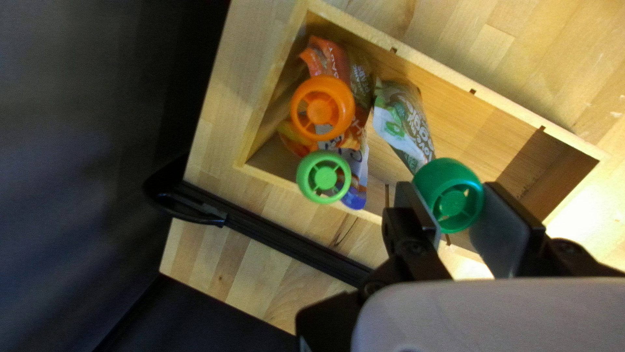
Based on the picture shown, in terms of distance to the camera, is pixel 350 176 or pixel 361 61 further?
pixel 361 61

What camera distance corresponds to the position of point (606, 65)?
280mm

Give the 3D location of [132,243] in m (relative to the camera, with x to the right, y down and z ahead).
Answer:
(-0.335, 0.115, 0.644)

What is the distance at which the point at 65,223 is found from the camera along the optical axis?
0.456 m

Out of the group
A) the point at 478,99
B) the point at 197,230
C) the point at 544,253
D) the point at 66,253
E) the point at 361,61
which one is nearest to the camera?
the point at 544,253

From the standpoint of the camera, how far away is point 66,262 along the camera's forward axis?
48.7 cm

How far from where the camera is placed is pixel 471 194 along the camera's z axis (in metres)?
0.151

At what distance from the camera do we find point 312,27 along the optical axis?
0.225m

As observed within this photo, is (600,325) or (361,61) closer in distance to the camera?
(600,325)

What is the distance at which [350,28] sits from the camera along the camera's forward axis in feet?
0.685

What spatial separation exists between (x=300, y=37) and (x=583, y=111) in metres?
0.256

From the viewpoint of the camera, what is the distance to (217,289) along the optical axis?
464 mm

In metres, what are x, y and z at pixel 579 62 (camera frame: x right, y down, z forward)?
(0.223, -0.099, 0.283)

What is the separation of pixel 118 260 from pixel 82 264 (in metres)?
0.098

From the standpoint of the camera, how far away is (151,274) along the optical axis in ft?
2.586

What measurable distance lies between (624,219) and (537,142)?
0.121 metres

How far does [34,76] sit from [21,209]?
0.499 feet
